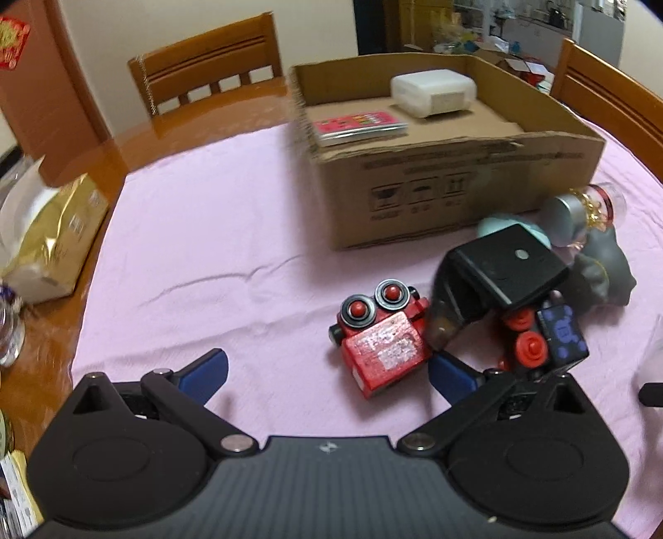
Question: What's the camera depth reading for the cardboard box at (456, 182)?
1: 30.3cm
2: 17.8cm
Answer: 2

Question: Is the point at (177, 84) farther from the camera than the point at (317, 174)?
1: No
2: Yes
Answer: 2

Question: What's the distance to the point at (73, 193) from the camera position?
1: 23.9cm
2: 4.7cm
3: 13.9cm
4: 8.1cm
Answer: 1

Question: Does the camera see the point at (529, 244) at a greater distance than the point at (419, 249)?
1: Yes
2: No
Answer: 2

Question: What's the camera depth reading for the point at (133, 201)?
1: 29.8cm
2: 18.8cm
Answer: 1

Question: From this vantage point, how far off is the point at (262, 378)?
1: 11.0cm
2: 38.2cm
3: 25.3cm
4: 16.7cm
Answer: 4

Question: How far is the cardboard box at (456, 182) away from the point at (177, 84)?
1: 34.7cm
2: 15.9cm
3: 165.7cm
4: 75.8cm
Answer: 4

